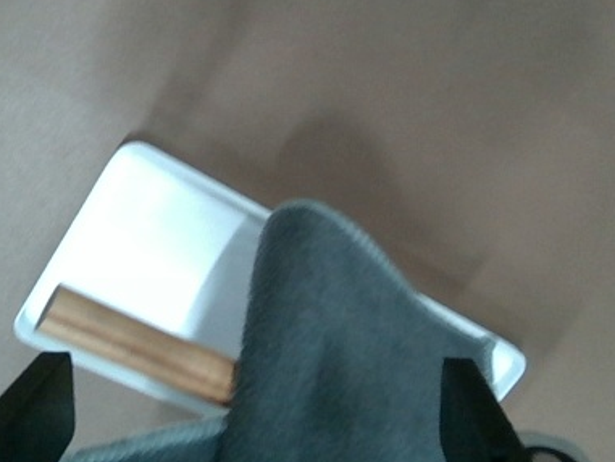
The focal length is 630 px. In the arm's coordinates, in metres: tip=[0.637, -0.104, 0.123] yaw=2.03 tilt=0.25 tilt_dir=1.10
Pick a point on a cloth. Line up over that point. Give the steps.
Cloth: pixel (315, 377)
Spot straight below the gripper: (246, 314)
Error right in the image ≈ 0.020 m
Error up in the image ≈ -0.016 m
Image right, in the arm's axes = (cos(yaw), sin(yaw)) = (cos(2.03), sin(2.03)) = (-0.443, 0.896)
Image up, in the arm's axes = (-sin(yaw), cos(yaw)) = (-0.896, -0.443)
Move = error right · image right + error up · image up = 0.020 · (-0.443, 0.896) + (-0.016) · (-0.896, -0.443) = (0.005, 0.025) m
Target = tip + move = (0.637, -0.104) + (0.005, 0.025) = (0.642, -0.079) m
Distance to move = √(0.005² + 0.025²) = 0.025 m
Lined up to begin with (within 0.02 m)? 0.025 ≥ 0.02, so no
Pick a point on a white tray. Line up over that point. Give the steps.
White tray: pixel (157, 233)
Spot straight below the gripper: (246, 314)
Error right in the image ≈ -0.034 m
Error up in the image ≈ -0.003 m
Image right, in the arm's axes = (cos(yaw), sin(yaw)) = (cos(2.03), sin(2.03)) = (-0.443, 0.896)
Image up, in the arm's axes = (-sin(yaw), cos(yaw)) = (-0.896, -0.443)
Move = error right · image right + error up · image up = -0.034 · (-0.443, 0.896) + (-0.003) · (-0.896, -0.443) = (0.018, -0.029) m
Target = tip + move = (0.637, -0.104) + (0.018, -0.029) = (0.655, -0.133) m
Distance to move = √(0.018² + (-0.029)²) = 0.034 m
Lined up to begin with (within 0.02 m)? 0.034 ≥ 0.02, so no
